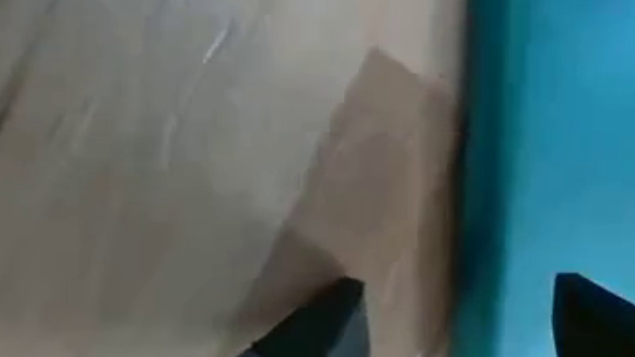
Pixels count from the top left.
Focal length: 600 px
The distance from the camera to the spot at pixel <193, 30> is 0.093 m.
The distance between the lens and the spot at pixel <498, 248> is 0.111 m.
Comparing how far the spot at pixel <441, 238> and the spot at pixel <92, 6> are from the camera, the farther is the spot at pixel <441, 238>.
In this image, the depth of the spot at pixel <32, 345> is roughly 0.092 m.
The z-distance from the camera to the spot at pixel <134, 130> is 0.092 m.
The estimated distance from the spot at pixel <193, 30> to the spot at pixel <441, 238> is 0.059 m.
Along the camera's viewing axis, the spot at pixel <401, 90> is 0.108 m out.
